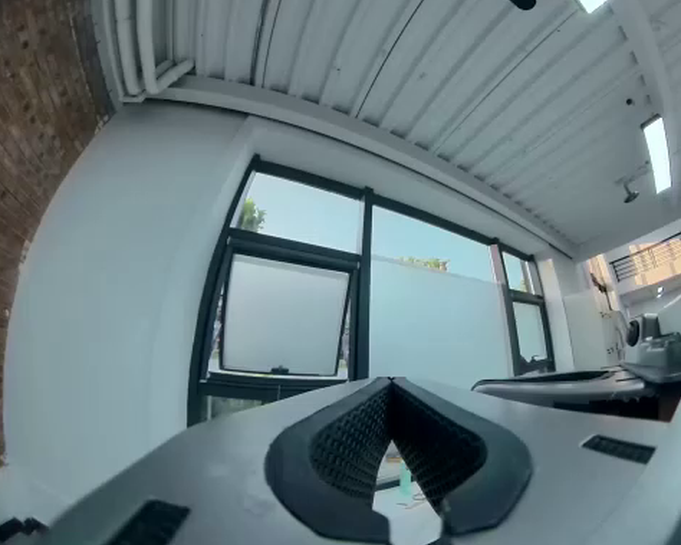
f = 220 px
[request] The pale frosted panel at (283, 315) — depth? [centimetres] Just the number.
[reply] 150.1
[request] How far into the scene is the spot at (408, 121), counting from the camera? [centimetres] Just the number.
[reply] 141.7
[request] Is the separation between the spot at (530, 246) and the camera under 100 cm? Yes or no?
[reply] no
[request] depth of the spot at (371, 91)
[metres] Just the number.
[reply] 1.255
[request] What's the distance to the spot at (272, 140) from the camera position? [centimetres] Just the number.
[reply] 142.9
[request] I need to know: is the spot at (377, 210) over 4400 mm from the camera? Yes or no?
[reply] no
